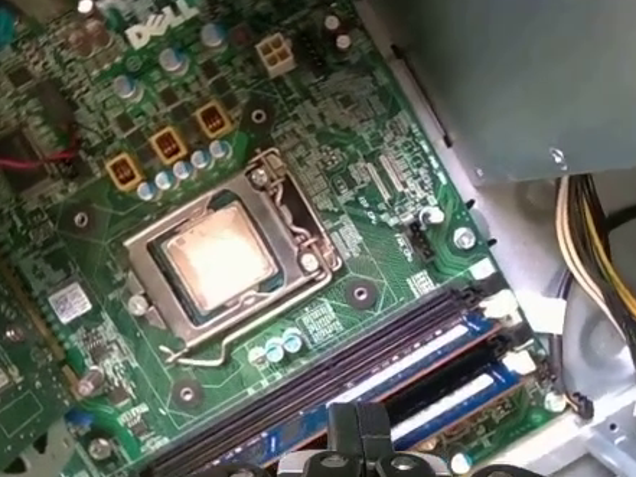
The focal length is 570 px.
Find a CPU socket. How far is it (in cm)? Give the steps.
Pixel: (237, 257)
Endpoints: (157, 311), (312, 211)
Size in pixels = √((312 - 157)² + (311 - 211)²) = 184 px
Real size ≈ 6.7 cm
Depth = focal length · real size / size in pixels = 570 · 6.7 / 184 = 20.8 cm
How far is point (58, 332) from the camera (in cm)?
21.0
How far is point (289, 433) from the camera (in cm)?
19.1
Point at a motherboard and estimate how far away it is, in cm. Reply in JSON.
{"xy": [153, 215], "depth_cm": 20.7}
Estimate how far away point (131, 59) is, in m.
0.205
